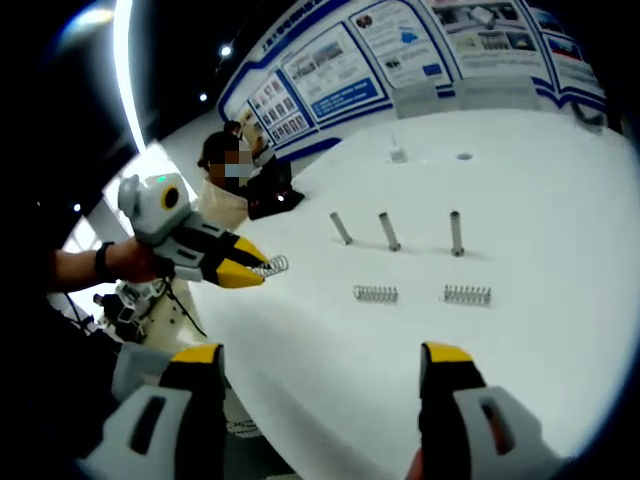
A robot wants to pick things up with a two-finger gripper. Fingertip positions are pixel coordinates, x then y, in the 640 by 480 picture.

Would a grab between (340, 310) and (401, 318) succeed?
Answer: No

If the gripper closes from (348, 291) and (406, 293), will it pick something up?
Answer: Yes

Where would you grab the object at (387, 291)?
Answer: [[345, 294], [409, 290]]

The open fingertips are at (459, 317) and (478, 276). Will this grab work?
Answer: Yes

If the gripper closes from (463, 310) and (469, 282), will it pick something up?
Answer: Yes

